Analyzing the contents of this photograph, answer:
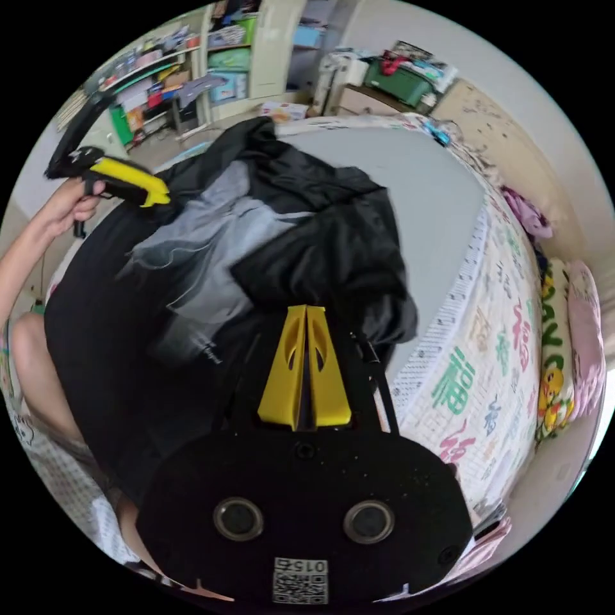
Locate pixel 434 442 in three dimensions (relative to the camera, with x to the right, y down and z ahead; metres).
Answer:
(0.274, 0.281, 0.271)

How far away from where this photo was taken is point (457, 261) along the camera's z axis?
0.392 meters

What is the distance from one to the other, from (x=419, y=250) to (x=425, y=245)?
0.035 m

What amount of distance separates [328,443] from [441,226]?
615 mm

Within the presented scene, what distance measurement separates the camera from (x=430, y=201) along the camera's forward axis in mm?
441

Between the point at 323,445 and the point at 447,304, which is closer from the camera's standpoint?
the point at 323,445

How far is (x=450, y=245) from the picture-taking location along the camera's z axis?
0.403 m

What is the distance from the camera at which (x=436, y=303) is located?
0.337 meters

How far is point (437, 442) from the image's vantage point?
0.892 ft

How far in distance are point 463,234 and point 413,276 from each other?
1.219ft

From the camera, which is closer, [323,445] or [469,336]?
[323,445]

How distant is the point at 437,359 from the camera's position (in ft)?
1.018

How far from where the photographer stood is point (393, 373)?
0.281 metres

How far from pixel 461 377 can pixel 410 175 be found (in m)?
0.650

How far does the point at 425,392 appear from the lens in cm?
29.4

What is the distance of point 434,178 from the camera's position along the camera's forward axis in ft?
1.682

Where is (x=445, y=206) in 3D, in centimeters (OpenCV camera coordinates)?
(48.3, -37.1, 46.0)

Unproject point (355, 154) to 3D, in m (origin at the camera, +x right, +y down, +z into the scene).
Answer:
(0.152, -0.502, 0.435)

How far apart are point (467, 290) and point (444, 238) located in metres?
0.159

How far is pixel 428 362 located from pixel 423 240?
292mm
